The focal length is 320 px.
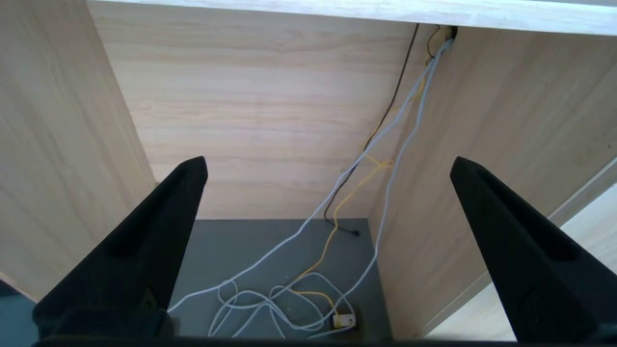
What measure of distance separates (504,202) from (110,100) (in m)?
0.766

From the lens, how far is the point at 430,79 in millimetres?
710

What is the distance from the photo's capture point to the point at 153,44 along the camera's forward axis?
25.40 inches

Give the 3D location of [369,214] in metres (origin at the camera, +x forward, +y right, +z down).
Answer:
(1.139, 0.222, 0.105)

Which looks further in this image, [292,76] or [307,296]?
[307,296]

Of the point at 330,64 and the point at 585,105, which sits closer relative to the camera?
the point at 585,105

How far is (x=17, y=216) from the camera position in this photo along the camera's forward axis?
457mm

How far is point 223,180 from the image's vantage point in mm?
971

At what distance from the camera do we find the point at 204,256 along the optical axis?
3.390 feet

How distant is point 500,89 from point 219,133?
2.063 feet

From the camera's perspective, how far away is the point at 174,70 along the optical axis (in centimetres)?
69.2

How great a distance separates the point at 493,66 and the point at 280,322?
0.829 meters

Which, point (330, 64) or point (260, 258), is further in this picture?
point (260, 258)

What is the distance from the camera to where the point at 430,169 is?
2.400 feet

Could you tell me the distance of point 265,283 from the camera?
3.291ft

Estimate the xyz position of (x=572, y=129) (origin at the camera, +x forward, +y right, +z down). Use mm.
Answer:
(405, 337, -72)

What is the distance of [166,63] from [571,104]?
0.709m
